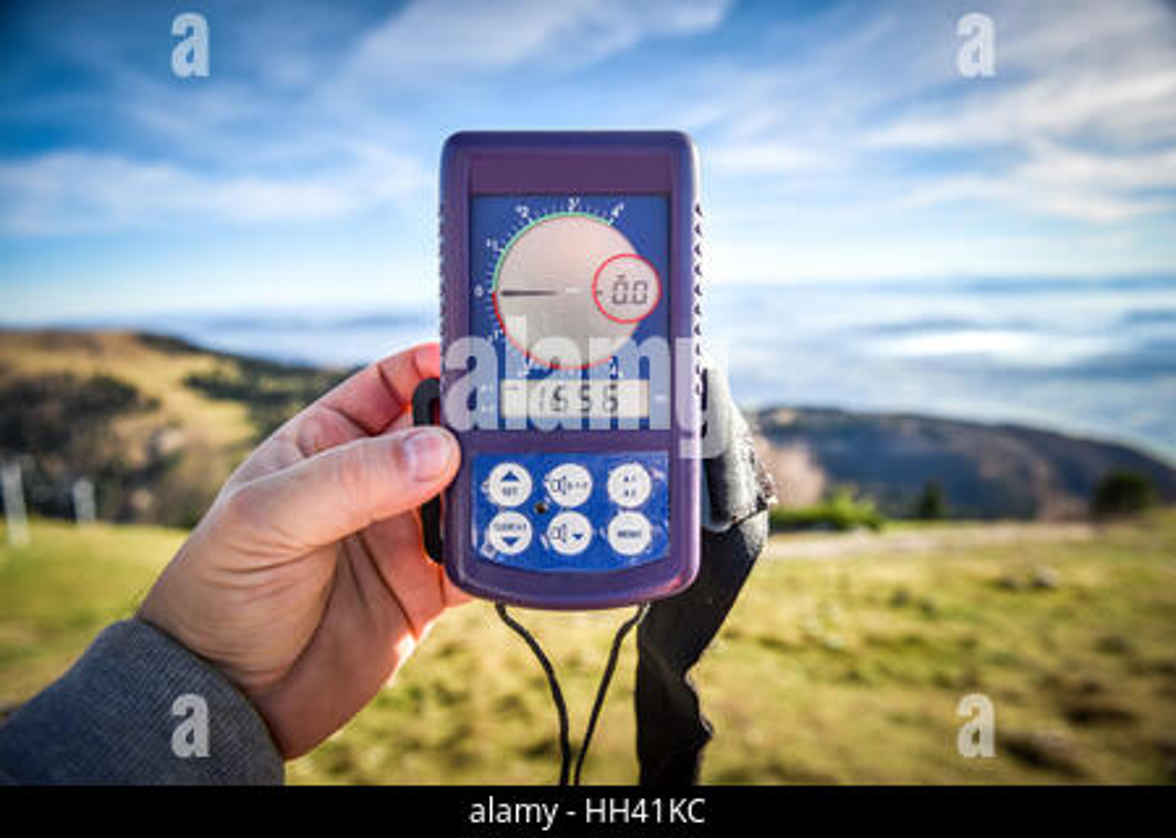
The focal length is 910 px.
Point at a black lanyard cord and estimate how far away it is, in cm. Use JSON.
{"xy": [559, 690], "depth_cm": 27.1}
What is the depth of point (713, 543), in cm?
28.5
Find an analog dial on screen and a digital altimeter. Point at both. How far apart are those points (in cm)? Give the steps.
Analog dial on screen: pixel (572, 289), depth ~ 28.1 cm
Digital altimeter: pixel (572, 362), depth ~ 28.2 cm
Gap in the image plane ~ 2.3 cm
Depth gap = 28.2 - 28.1 = 0.1 cm
Straight-line distance = sqrt(gap in the image plane**2 + depth gap**2) = sqrt(2.3**2 + 0.1**2) = 2.3 cm
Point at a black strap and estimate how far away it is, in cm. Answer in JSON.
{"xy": [703, 598], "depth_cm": 28.3}
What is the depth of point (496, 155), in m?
0.278
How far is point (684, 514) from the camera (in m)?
0.281
